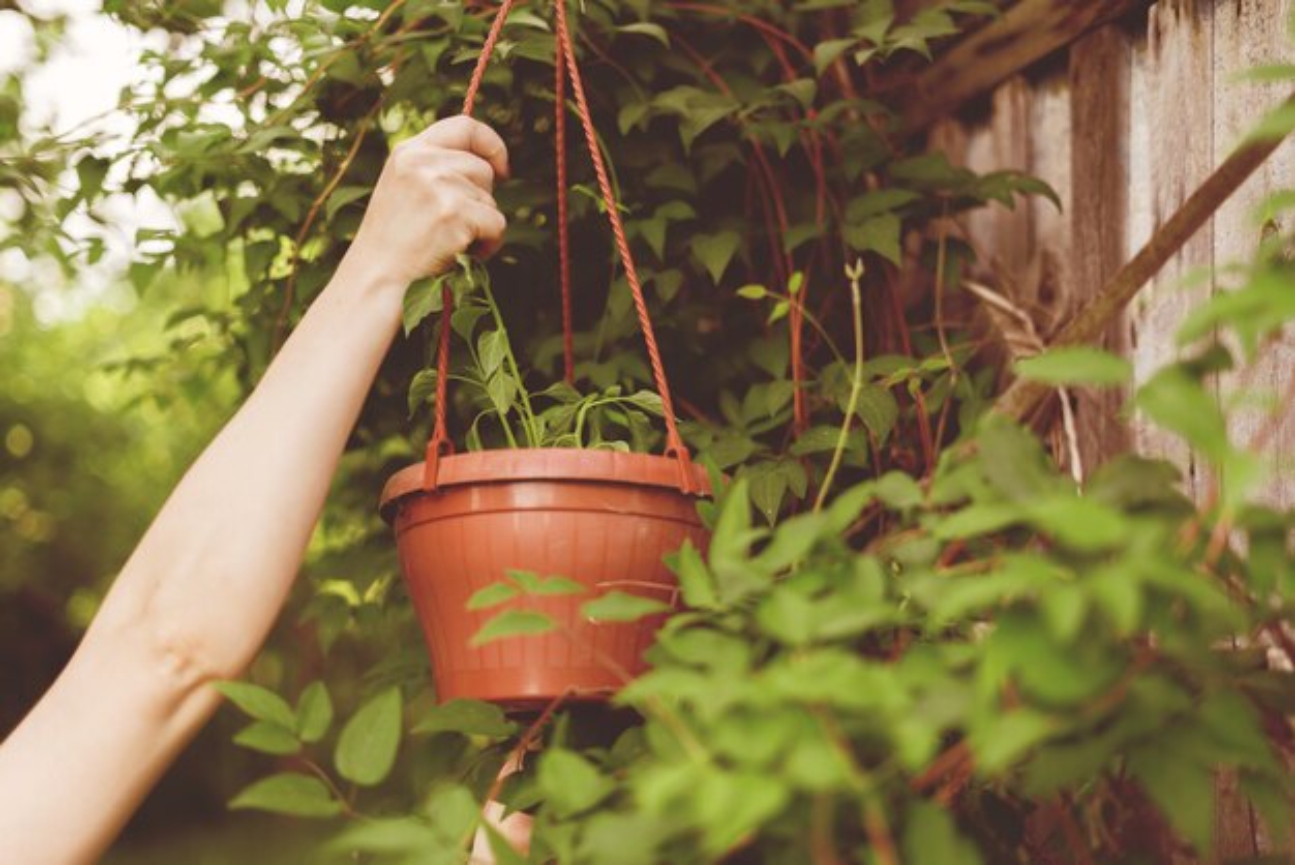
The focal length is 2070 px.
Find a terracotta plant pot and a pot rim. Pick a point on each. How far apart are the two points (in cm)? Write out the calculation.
Terracotta plant pot: pixel (543, 541), depth: about 137.7 cm
Pot rim: pixel (545, 468), depth: about 137.5 cm
Difference in the image plane: about 4.8 cm
Depth difference = 137.7 - 137.5 = 0.2 cm
Distance = sqrt(difference in the image plane^2 + depth difference^2) = sqrt(4.8^2 + 0.2^2) = 4.8 cm
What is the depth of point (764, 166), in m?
1.873
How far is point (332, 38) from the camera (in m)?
1.880
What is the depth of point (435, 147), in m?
1.482
